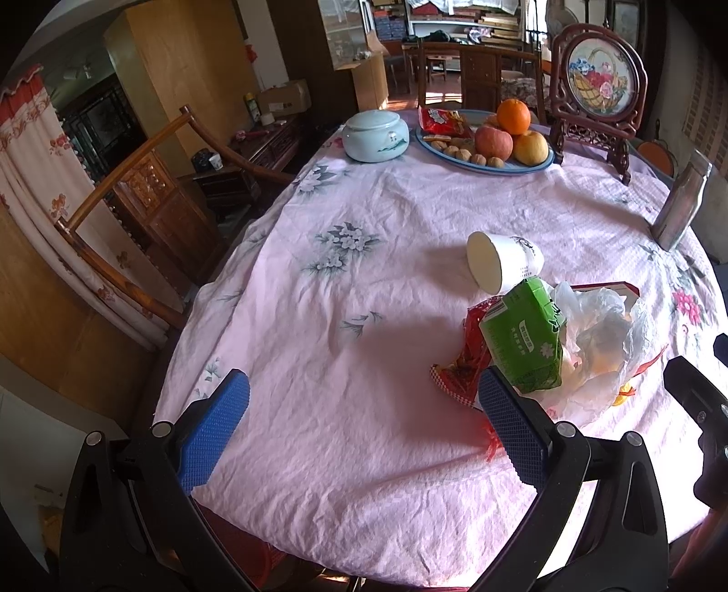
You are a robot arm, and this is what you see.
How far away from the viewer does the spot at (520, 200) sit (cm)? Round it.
40

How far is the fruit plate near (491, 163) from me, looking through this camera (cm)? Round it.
44

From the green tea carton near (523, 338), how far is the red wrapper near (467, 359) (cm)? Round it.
8

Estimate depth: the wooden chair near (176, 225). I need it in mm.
679

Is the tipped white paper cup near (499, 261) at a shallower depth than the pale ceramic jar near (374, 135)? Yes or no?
Yes.

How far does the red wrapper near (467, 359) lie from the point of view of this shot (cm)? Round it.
26

